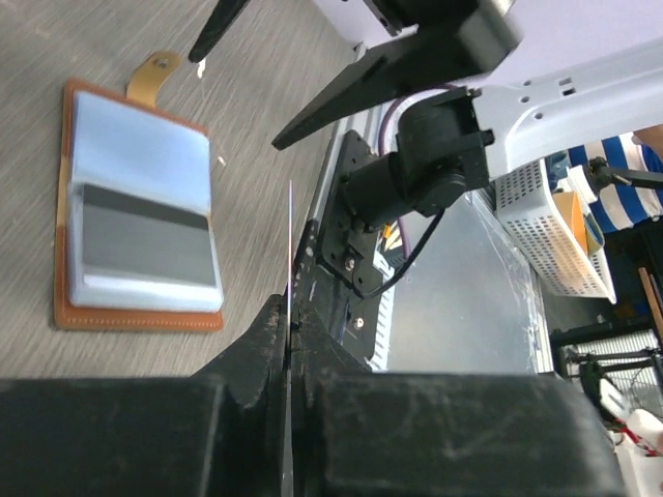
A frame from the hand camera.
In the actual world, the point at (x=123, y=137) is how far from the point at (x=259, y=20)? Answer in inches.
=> Roughly 10.4 inches in a straight line.
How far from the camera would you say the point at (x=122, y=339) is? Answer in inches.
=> Maybe 9.6 inches.
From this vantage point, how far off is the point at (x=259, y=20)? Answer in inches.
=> About 18.4 inches from the camera.
